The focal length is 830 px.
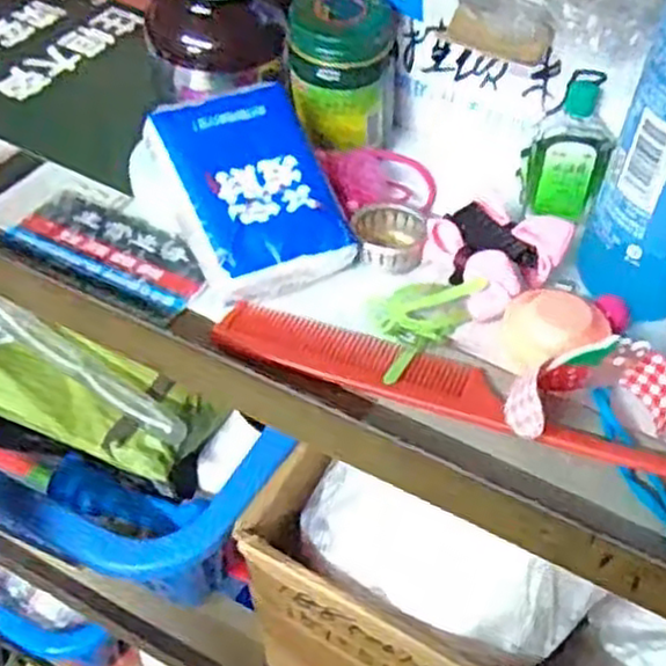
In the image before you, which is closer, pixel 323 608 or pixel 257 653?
pixel 323 608

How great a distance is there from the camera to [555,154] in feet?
1.08

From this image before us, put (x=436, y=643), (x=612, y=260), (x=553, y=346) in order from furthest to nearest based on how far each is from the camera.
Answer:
(x=436, y=643) → (x=612, y=260) → (x=553, y=346)

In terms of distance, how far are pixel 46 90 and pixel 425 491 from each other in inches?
11.46

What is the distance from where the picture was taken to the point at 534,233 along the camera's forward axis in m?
0.31

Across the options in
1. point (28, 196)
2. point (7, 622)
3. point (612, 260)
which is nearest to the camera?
point (612, 260)

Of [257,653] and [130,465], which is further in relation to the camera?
[257,653]

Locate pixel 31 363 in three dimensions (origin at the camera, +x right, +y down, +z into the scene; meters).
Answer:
(-0.211, 0.022, 0.615)

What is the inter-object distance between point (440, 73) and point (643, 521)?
21.7 centimetres

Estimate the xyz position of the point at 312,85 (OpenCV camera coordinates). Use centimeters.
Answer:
(-0.8, -10.2, 34.9)

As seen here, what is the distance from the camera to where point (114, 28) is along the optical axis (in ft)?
1.50

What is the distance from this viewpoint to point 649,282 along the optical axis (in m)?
0.29

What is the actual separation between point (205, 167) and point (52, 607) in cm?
74.5

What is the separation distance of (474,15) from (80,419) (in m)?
0.38

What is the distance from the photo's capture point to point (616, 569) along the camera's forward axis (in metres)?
0.23

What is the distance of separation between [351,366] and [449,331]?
0.155 ft

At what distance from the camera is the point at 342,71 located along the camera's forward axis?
34.7 centimetres

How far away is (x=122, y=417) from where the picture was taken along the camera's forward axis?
580mm

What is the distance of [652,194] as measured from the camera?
0.28 metres

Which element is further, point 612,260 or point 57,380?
point 57,380

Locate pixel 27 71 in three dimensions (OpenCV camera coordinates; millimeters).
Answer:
(-148, -128, 429)

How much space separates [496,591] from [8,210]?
11.83 inches

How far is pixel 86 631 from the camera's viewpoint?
0.88 m
